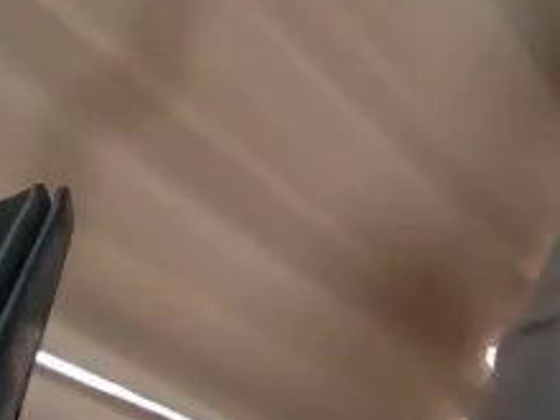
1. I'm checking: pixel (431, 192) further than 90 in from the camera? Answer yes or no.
No
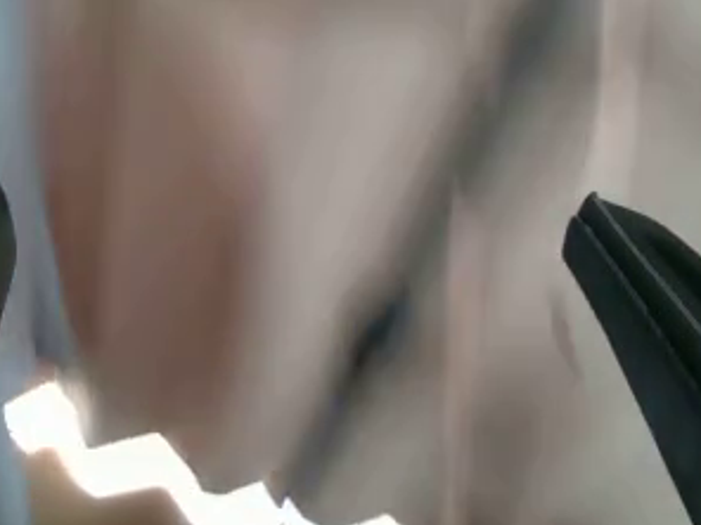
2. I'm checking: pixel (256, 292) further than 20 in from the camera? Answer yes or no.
Yes
